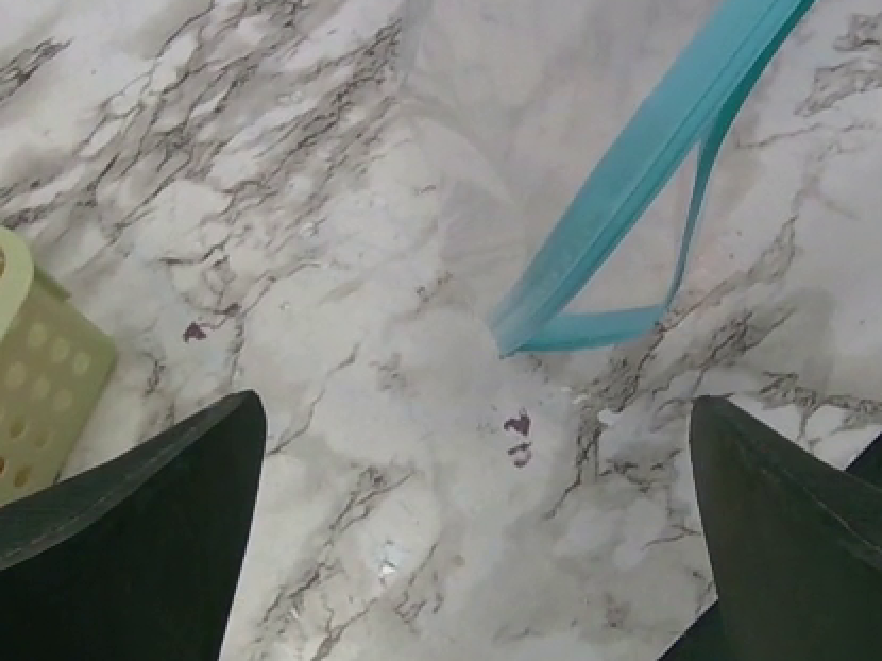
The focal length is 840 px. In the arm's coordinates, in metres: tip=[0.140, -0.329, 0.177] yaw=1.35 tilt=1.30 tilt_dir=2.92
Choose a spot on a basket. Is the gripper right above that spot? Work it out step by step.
Basket: pixel (22, 383)
Spot straight below the gripper: (505, 551)
Offset right in the picture ≈ -0.158 m
Offset up in the picture ≈ 0.047 m
Picture right, in the arm's axes = (cos(yaw), sin(yaw)) = (cos(1.35), sin(1.35)) = (0.219, 0.976)
Picture up, in the arm's axes = (-sin(yaw), cos(yaw)) = (-0.976, 0.219)
Move = offset right × picture right + offset up × picture up = -0.158 × (0.219, 0.976) + 0.047 × (-0.976, 0.219) = (-0.080, -0.144) m
Goal = tip + move = (0.140, -0.329) + (-0.080, -0.144) = (0.060, -0.473) m
Length of the move = √((-0.080)² + (-0.144)²) = 0.165 m
Lined up (within 0.02 m)? 0.165 ≥ 0.02, so no
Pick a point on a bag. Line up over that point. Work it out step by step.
Bag: pixel (613, 56)
Spot straight below the gripper: (505, 551)
Offset right in the picture ≈ 0.049 m
Offset up in the picture ≈ 0.214 m
Picture right, in the arm's axes = (cos(yaw), sin(yaw)) = (cos(1.35), sin(1.35)) = (0.219, 0.976)
Picture up, in the arm's axes = (-sin(yaw), cos(yaw)) = (-0.976, 0.219)
Move = offset right × picture right + offset up × picture up = 0.049 × (0.219, 0.976) + 0.214 × (-0.976, 0.219) = (-0.198, 0.095) m
Goal = tip + move = (0.140, -0.329) + (-0.198, 0.095) = (-0.058, -0.234) m
Length of the move = √((-0.198)² + 0.095²) = 0.220 m
Lined up already (within 0.02 m)? 0.220 ≥ 0.02, so no
